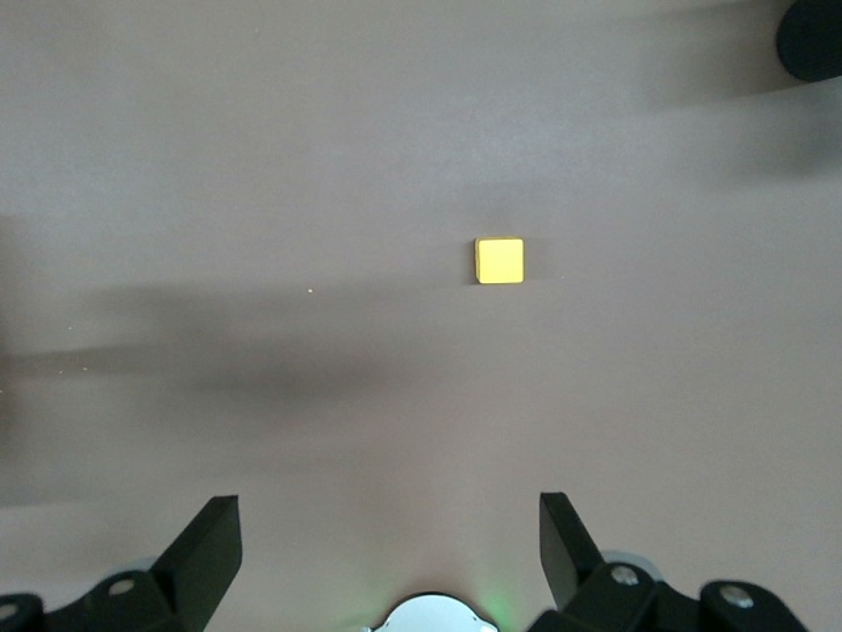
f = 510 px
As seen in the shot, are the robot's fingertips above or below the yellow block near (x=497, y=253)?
below
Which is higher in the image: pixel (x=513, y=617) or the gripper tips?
the gripper tips
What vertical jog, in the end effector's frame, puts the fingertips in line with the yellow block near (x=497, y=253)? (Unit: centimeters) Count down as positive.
-8.4
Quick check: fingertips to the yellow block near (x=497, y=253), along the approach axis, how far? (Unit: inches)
16.7
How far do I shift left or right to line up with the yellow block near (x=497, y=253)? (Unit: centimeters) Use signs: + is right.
9.8
